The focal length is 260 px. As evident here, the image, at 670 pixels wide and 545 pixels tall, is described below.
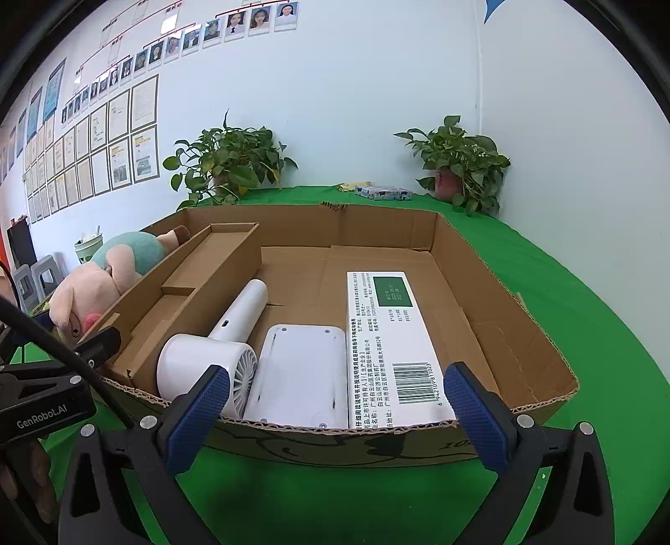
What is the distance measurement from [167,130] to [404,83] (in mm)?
1337

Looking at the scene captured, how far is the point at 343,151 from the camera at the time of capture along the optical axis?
3.631ft

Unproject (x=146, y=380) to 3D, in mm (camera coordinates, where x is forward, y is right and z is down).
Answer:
(123, -118, 58)

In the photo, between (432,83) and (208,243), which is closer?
(208,243)

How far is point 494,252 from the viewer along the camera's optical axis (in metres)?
0.503

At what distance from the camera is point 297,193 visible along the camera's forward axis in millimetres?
1016

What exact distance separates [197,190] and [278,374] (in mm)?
1010

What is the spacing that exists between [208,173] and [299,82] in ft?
2.034

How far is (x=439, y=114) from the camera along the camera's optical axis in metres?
0.940

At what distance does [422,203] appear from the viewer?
940 millimetres

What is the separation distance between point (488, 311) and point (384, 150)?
108.3 cm

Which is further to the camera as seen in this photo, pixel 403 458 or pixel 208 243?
pixel 208 243

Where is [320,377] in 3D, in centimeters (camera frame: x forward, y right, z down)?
(16.4, -0.9, 6.0)

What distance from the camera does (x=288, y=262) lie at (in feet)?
1.307

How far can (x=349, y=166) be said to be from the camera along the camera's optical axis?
1143mm

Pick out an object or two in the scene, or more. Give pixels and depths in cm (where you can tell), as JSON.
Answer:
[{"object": "long white carton", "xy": [389, 343]}, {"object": "wall certificates", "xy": [121, 138]}, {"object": "dryer", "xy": [188, 362], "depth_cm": 13.7}]

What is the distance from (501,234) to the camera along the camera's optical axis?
0.642 meters

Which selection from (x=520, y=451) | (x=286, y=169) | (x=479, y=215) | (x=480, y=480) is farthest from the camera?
(x=286, y=169)
